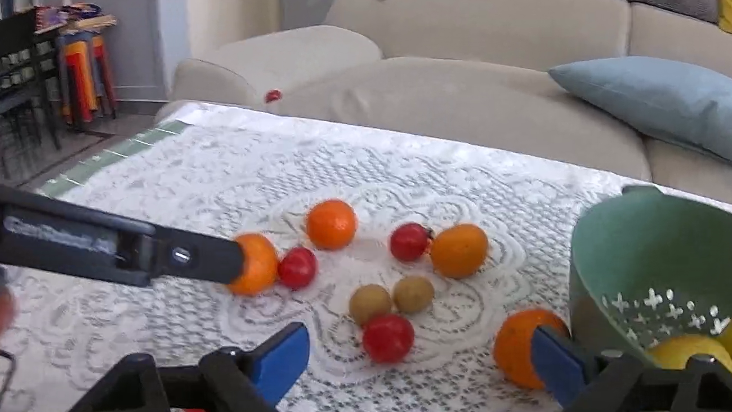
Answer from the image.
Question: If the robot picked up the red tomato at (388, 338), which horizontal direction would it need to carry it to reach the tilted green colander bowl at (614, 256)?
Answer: right

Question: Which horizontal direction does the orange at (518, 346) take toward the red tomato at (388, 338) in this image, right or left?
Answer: left

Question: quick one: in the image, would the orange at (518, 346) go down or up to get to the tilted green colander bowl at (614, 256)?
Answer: up

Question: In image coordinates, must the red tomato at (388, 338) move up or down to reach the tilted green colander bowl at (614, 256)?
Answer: up

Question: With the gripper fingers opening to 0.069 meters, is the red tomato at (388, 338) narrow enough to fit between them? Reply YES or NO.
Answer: YES

